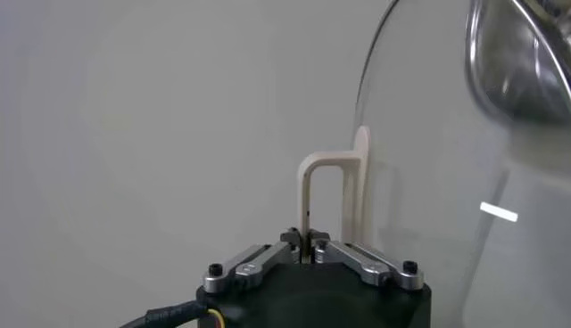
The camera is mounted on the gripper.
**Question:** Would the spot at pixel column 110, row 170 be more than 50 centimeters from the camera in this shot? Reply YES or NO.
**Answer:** YES.

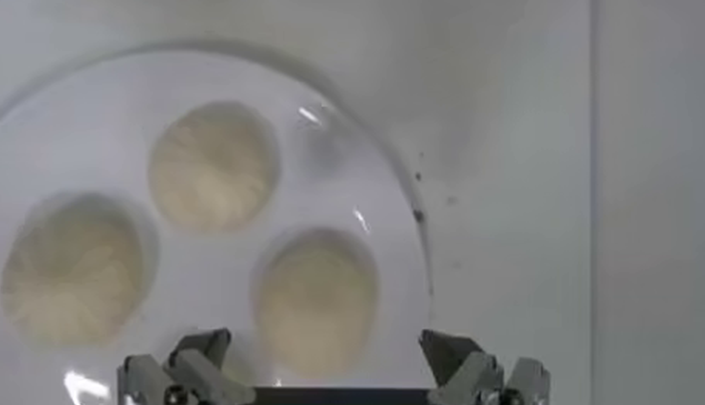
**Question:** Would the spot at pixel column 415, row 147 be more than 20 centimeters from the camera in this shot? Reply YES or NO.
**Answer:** YES.

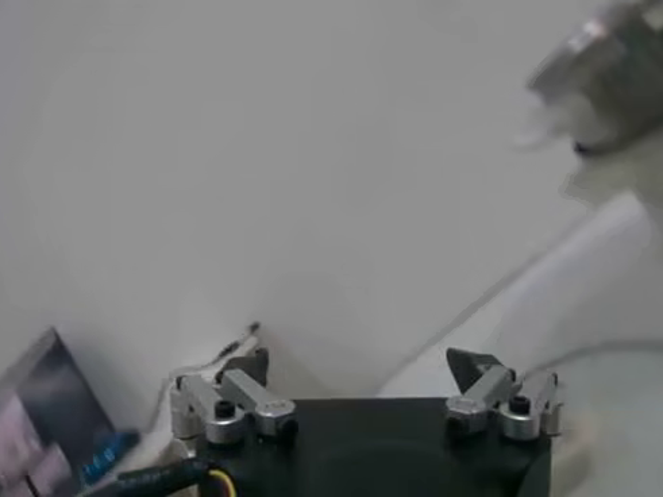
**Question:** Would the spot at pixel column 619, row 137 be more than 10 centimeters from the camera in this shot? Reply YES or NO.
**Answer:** YES.

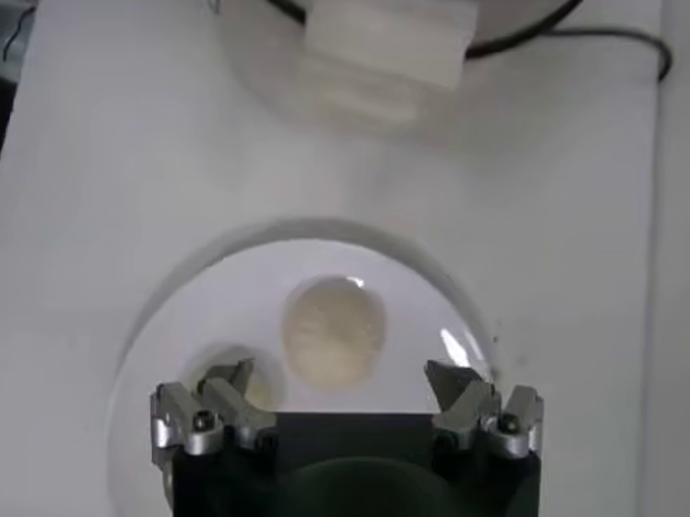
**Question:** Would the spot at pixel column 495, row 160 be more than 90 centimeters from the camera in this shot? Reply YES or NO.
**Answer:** NO.

